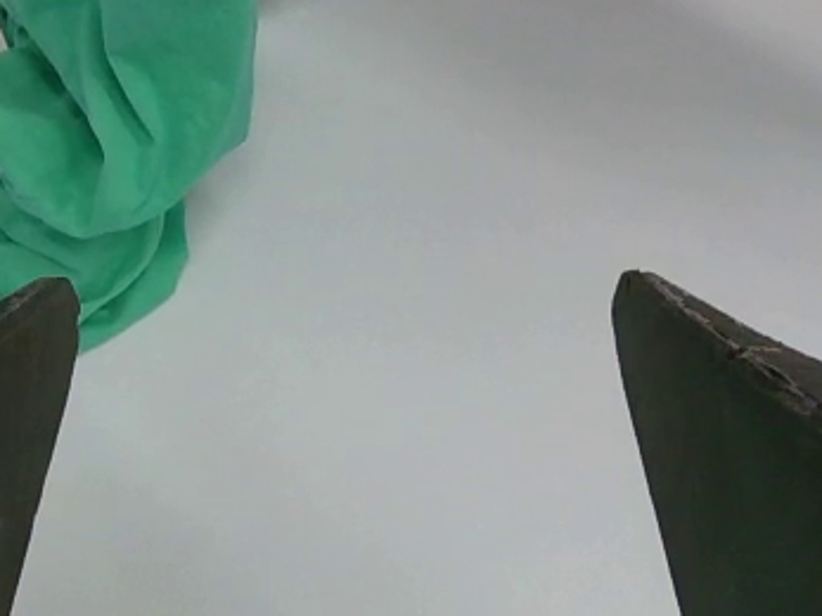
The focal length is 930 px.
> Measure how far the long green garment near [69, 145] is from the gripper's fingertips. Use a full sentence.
The gap between the jaw tips and the long green garment is about 27.2 centimetres.
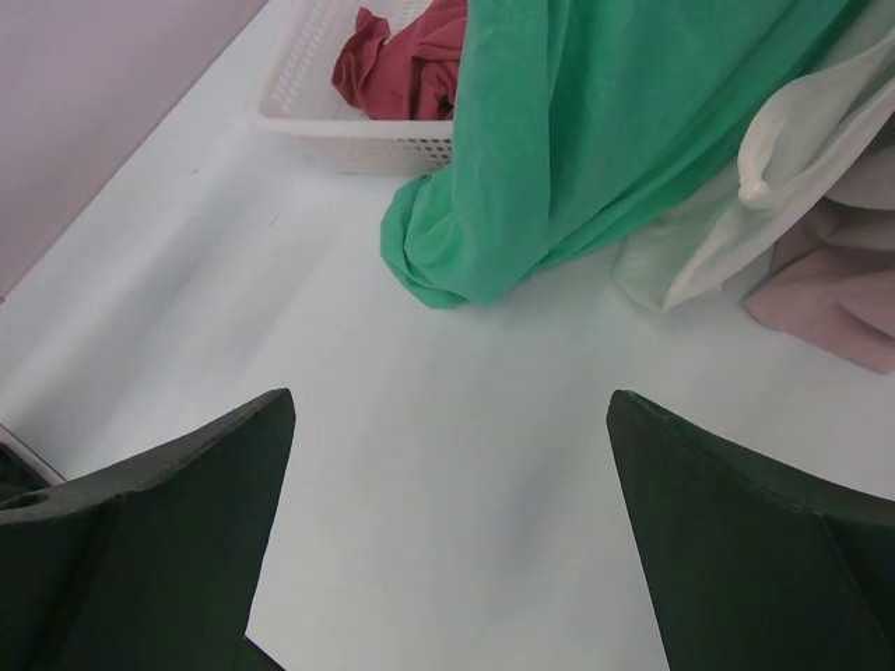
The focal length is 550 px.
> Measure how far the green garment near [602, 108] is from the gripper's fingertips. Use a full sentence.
The gap between the jaw tips and the green garment is about 17.6 centimetres.
